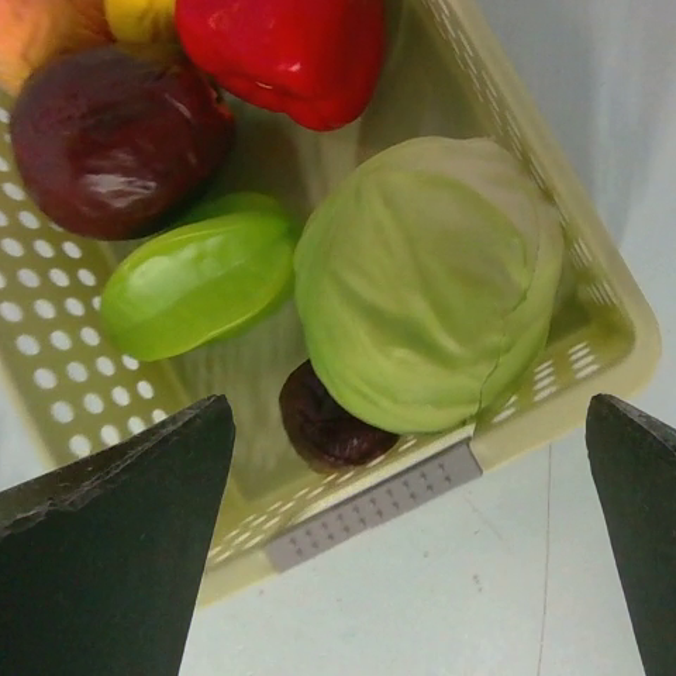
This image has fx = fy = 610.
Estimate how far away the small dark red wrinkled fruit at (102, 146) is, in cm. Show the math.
Real size ≈ 8.2 cm
Edge pixels: (21, 174), (226, 105)
Size in the image = √((226 - 21)² + (174 - 105)²) = 216 px
Distance = focal length × real size / size in the image = 610 × 8.2 / 216 = 23.2 cm
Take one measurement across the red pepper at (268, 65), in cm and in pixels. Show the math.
Real size ≈ 7.0 cm
Edge pixels: (196, 65), (382, 65)
Size in the image = 382 - 196 = 186 px
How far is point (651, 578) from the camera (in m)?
0.110
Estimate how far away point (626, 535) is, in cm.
12.3
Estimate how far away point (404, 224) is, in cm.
16.7
